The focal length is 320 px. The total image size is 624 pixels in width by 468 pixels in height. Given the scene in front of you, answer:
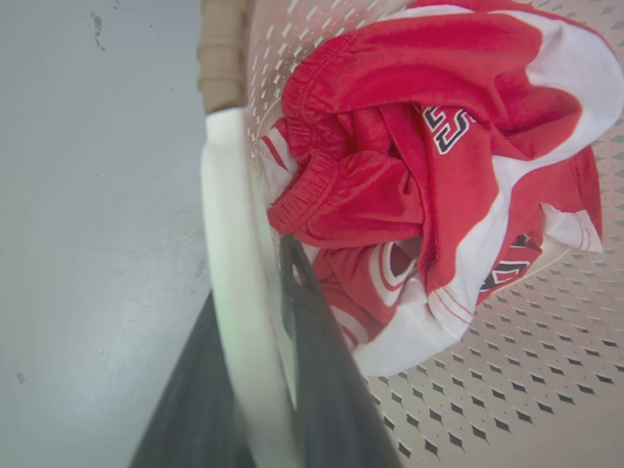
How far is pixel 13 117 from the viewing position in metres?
0.333

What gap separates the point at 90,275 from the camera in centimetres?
37.9

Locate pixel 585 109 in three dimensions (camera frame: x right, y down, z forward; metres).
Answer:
(0.130, -0.059, 0.158)

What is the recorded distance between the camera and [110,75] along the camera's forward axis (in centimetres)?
34.9

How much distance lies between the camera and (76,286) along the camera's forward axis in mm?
377

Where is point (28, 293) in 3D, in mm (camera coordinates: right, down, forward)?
(-365, 78, 368)

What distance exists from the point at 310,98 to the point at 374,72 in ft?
0.103

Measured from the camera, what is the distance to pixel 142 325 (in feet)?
1.149

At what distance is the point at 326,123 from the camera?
16.7 cm

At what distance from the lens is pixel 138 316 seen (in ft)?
1.173

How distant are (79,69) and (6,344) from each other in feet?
1.132

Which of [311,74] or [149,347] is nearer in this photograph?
[311,74]

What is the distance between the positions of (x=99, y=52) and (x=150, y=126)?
0.341 ft

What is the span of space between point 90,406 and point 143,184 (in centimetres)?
25.8

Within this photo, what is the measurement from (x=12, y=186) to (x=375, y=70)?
44.7 centimetres

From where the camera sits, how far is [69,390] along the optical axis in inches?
12.72

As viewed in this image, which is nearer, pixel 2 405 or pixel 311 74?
pixel 311 74

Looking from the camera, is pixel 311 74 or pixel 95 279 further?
pixel 95 279

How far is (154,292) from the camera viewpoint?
1.186ft

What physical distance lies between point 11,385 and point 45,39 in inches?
15.95

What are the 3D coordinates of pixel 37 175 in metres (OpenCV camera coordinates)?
(-0.339, -0.072, 0.350)
